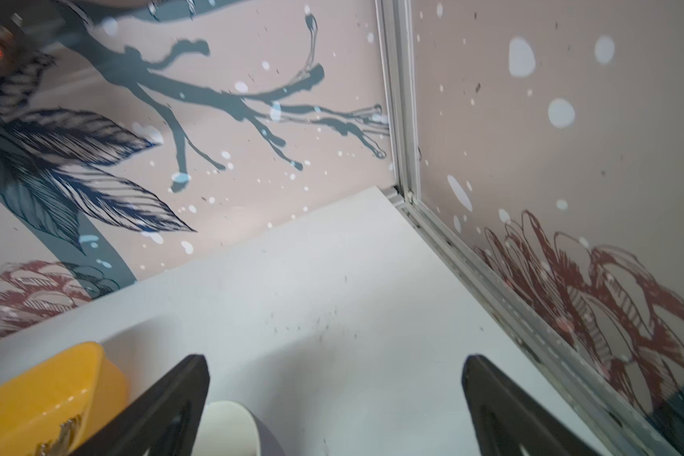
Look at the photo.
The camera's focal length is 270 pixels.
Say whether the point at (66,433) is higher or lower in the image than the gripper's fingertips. lower
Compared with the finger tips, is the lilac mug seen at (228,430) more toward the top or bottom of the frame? bottom
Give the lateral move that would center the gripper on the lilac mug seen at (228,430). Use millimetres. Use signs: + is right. -81
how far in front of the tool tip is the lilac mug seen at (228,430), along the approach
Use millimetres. 50
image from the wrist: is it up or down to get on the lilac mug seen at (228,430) down
